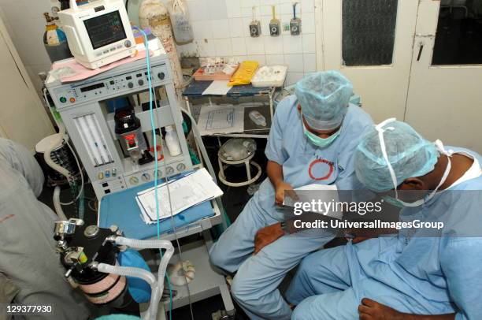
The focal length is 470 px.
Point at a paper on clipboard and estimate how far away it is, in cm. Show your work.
Location: (177, 195)
Endpoints: (140, 209), (214, 182)
Apparent span = sqrt((214 - 140)^2 + (209 - 182)^2) = 79 px
Physical span: about 29.7 cm
Distance = focal length * physical span / apparent span = 470 * 29.7 / 79 = 176.7 cm
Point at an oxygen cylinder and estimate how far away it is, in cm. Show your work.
Location: (55, 40)
Endpoints: (46, 13), (61, 59)
Apparent span = sqrt((61 - 46)^2 + (59 - 13)^2) = 48 px
Physical span: about 25.8 cm
Distance = focal length * physical span / apparent span = 470 * 25.8 / 48 = 252.6 cm
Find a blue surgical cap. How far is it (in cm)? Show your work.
Location: (398, 155)
Endpoints: (355, 165), (435, 145)
Apparent span = sqrt((435 - 355)^2 + (165 - 145)^2) = 82 px
Physical span: about 24.4 cm
Distance = focal length * physical span / apparent span = 470 * 24.4 / 82 = 139.9 cm
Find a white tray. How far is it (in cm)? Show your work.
Location: (269, 76)
Endpoints: (251, 81), (287, 71)
Apparent span = sqrt((287 - 251)^2 + (81 - 71)^2) = 37 px
Physical span: about 20.3 cm
Distance = focal length * physical span / apparent span = 470 * 20.3 / 37 = 257.9 cm
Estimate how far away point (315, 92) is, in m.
1.61
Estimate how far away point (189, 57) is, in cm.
290.1
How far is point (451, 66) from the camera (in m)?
2.44
